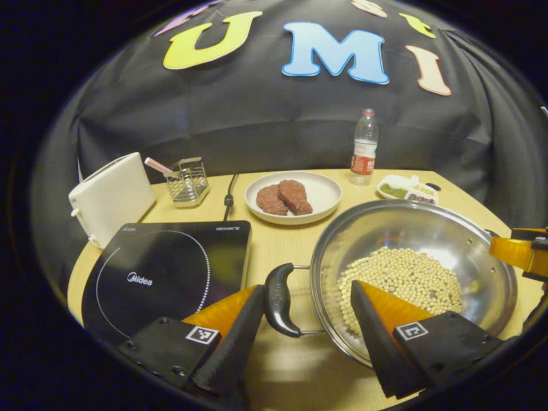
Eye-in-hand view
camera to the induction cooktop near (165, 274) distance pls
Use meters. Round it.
0.19 meters
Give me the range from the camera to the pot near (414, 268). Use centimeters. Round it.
19 centimeters
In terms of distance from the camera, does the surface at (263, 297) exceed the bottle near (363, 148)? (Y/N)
N
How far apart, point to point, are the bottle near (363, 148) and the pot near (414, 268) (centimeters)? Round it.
35 centimeters
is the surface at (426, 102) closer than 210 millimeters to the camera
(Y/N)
N
